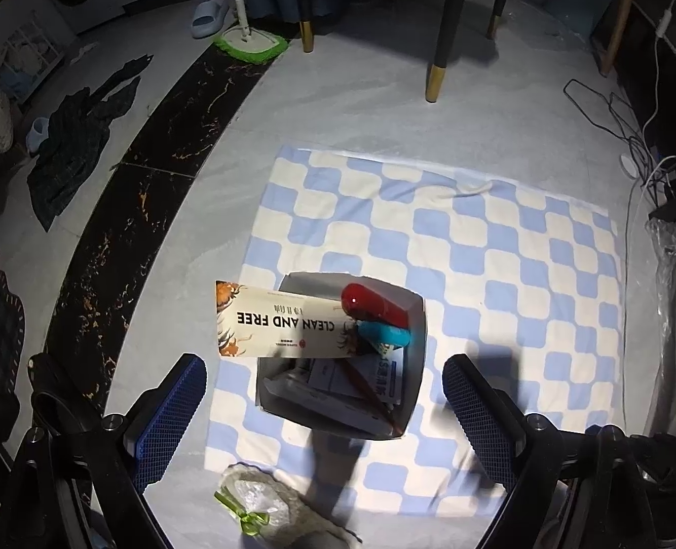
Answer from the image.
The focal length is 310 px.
| blue-and-cream checked cloth visible | true |
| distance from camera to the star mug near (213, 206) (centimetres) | star mug not found |
| point (441, 419) distance from viewpoint (centimetres) | 54.0 |
